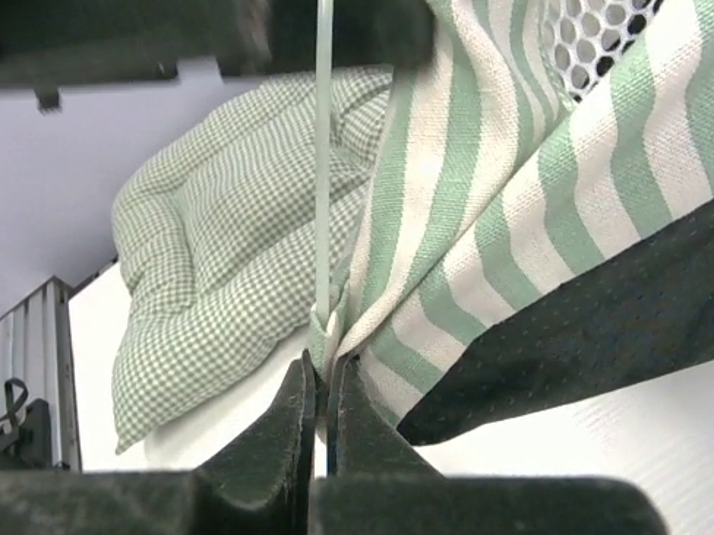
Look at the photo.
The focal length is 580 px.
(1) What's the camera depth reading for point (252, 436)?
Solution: About 9.5 centimetres.
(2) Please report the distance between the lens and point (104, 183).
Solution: About 66.9 centimetres.
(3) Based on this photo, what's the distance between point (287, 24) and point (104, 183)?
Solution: About 58.7 centimetres.
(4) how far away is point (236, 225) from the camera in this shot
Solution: About 48.8 centimetres.
